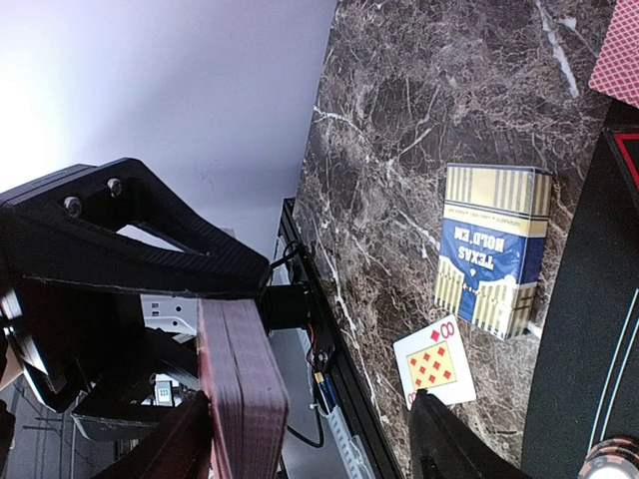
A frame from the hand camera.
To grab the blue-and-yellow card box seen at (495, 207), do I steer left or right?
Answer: right
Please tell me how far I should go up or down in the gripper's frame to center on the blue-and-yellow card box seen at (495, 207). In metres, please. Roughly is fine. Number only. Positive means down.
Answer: -0.03
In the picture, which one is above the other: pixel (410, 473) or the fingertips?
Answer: the fingertips
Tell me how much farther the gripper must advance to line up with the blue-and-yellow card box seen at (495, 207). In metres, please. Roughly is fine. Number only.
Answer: 0.09
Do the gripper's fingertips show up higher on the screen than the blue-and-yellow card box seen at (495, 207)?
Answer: no
